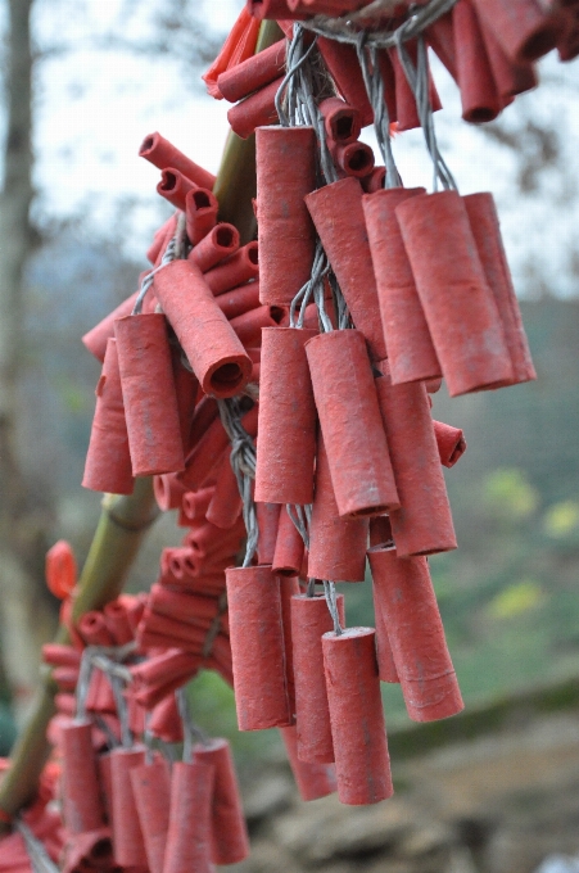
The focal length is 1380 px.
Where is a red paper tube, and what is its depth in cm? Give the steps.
Pixel: (455, 292)
Edge pixels: (424, 194), (483, 387)
Span in the image = √((483 - 424)² + (387 - 194)²) = 202 px
True span ≈ 4.1 cm
Depth = focal length · true span / span in the image = 1380 · 4.1 / 202 = 28.0 cm
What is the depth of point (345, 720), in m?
0.328
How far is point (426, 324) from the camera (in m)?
0.287
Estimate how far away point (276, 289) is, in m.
0.332
